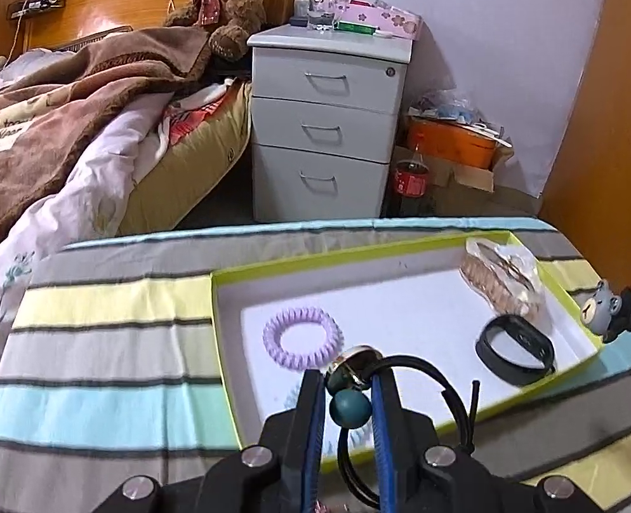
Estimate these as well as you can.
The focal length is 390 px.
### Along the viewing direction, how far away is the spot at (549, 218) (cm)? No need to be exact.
127 centimeters

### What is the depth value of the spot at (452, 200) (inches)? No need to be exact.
50 inches

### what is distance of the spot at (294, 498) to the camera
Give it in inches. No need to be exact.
3 inches

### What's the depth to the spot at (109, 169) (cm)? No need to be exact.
57 centimeters

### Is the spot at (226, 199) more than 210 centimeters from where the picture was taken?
no

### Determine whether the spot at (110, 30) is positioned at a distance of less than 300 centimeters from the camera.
yes

